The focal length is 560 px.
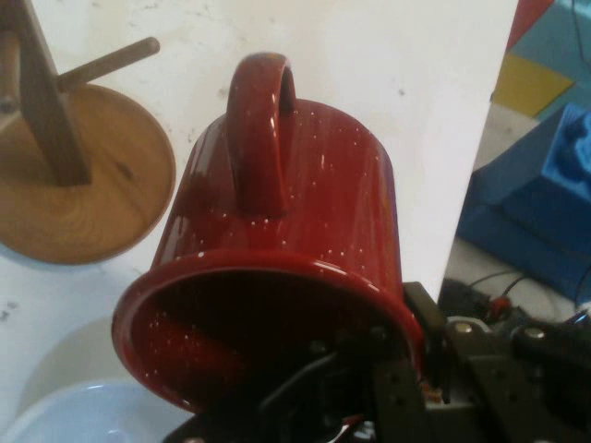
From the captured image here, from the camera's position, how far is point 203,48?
50.0 centimetres

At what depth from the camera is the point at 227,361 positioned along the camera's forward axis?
0.656ft

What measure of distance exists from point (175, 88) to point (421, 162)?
22.9cm

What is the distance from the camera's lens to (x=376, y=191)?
6.74 inches

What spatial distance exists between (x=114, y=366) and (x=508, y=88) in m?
1.029

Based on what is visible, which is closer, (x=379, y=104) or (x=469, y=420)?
(x=469, y=420)

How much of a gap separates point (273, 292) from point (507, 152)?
2.998 feet

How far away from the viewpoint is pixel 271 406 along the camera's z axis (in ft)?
0.375

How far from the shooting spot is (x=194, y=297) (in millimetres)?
200

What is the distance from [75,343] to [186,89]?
226 mm

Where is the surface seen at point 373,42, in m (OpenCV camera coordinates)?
(0.075, -0.172, 0.542)

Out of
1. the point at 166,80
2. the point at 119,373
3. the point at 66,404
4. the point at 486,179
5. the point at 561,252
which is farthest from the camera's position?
the point at 486,179

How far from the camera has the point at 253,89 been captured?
0.136 metres

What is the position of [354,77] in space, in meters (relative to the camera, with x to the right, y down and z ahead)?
(0.054, -0.134, 0.525)

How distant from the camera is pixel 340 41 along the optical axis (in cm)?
53.4

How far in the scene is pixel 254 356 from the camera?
0.205 m

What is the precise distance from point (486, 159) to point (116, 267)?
3.015 ft

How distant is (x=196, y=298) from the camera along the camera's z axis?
20.1 centimetres

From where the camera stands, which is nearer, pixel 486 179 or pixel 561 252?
pixel 561 252

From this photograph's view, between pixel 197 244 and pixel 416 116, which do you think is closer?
pixel 197 244

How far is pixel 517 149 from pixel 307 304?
876 mm

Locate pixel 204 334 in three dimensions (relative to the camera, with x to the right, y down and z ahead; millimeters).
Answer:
(-33, 41, 199)

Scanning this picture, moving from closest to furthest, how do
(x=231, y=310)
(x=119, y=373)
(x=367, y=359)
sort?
(x=367, y=359) < (x=231, y=310) < (x=119, y=373)
